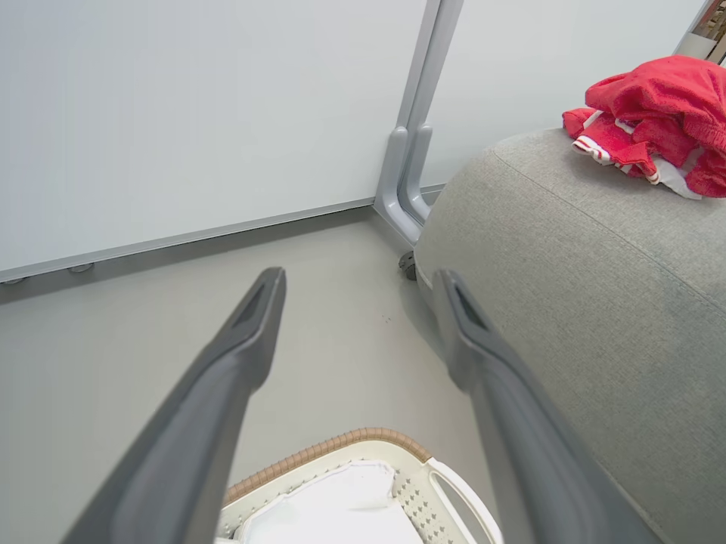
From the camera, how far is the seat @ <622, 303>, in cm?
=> 38.3 cm
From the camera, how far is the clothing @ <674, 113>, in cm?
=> 39.4 cm
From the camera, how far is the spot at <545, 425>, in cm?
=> 6.5 cm
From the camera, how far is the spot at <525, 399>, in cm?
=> 7.0 cm
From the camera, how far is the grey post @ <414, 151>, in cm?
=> 81.7 cm
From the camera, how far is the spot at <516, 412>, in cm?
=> 6.8 cm
